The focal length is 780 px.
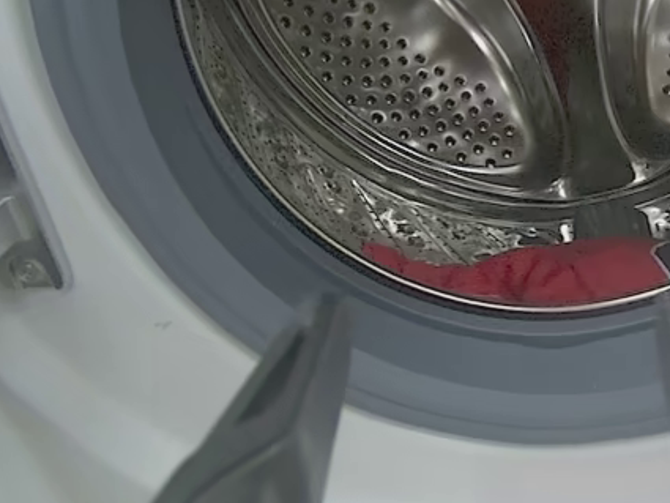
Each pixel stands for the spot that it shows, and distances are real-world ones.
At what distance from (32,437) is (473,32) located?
482 mm

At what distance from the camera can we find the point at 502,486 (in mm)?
353

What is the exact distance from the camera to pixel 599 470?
1.104 feet

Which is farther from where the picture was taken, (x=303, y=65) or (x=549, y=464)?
(x=303, y=65)

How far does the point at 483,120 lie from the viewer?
70.1 cm

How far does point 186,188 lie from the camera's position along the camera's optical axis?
0.312 meters

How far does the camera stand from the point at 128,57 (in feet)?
0.932

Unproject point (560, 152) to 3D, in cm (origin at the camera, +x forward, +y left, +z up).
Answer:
(69.5, -20.5, 9.3)

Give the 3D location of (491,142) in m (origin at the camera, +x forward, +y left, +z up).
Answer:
(0.706, -0.142, 0.101)

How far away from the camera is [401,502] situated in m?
0.371

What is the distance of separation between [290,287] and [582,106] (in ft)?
1.467

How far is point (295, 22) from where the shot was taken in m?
0.678

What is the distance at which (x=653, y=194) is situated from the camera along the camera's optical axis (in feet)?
2.138

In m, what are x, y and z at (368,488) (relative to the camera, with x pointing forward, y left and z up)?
(0.369, -0.016, -0.110)

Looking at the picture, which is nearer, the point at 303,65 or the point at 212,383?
the point at 212,383

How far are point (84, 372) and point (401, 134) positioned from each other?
1.376 feet

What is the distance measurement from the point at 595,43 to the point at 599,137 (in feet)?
0.278

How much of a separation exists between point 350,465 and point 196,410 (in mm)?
72

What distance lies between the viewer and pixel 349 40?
0.684 m

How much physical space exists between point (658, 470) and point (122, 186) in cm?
25.1

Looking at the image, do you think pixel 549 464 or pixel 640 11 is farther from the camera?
pixel 640 11
